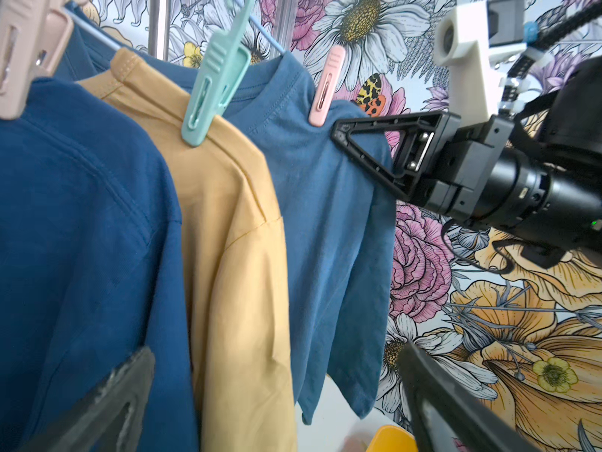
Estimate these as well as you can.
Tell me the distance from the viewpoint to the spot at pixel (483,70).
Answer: 18.8 cm.
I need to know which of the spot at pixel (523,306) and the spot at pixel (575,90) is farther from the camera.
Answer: The spot at pixel (523,306).
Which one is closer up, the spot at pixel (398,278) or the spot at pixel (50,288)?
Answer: The spot at pixel (50,288).
